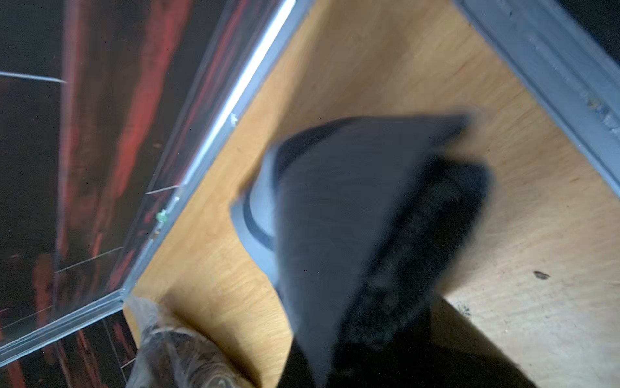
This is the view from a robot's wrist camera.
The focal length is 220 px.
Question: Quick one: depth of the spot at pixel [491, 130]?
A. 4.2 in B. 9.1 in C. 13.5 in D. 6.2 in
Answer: D

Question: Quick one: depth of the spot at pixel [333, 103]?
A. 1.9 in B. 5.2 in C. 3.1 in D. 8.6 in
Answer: D

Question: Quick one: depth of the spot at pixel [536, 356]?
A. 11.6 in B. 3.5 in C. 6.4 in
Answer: C

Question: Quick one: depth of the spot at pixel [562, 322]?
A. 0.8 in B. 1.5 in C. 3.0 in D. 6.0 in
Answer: D

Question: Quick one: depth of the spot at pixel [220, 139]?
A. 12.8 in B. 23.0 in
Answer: A

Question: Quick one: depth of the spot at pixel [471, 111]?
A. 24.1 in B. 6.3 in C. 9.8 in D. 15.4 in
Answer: B

